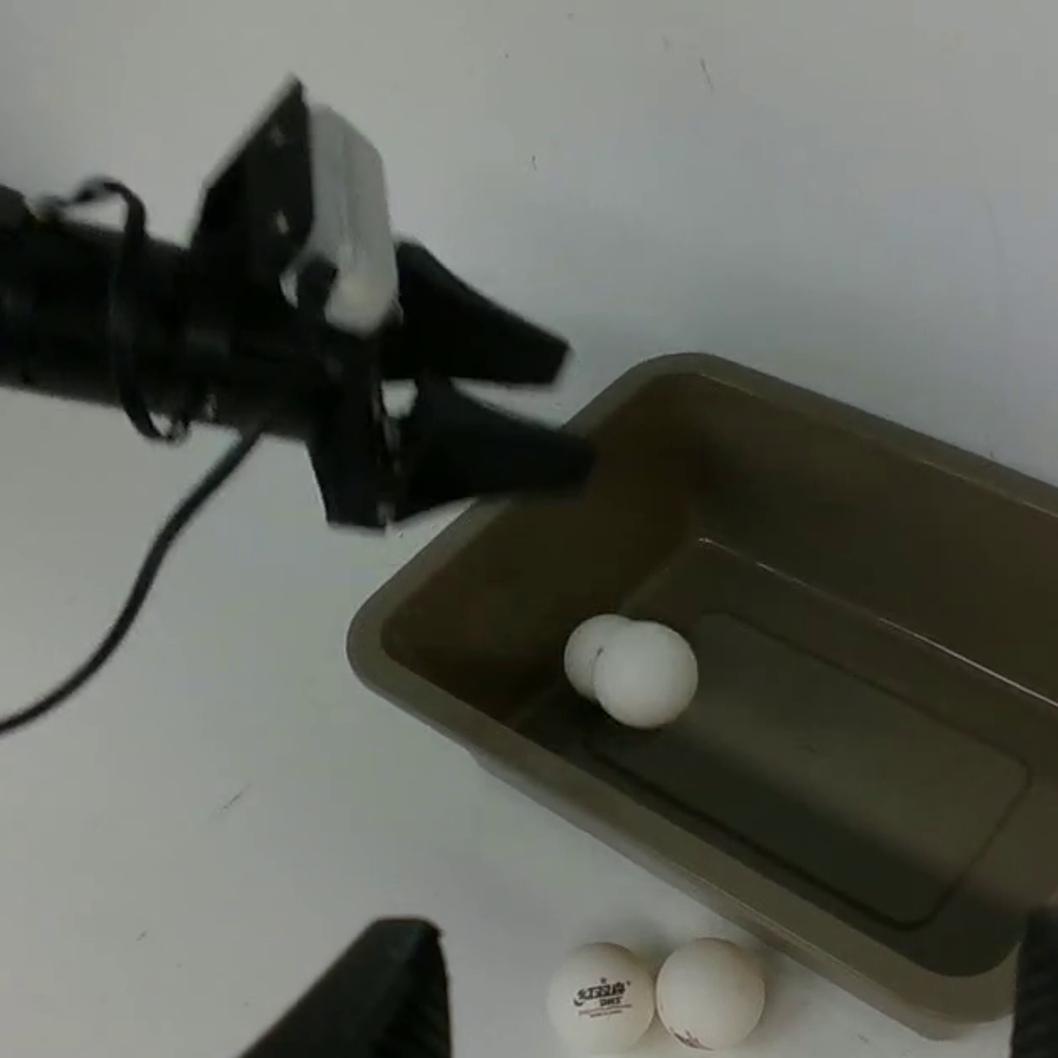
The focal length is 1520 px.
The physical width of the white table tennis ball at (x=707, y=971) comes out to 4.0cm.
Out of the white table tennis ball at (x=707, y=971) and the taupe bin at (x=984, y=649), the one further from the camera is the taupe bin.
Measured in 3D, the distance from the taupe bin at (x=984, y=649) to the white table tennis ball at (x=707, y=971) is 20.5cm.
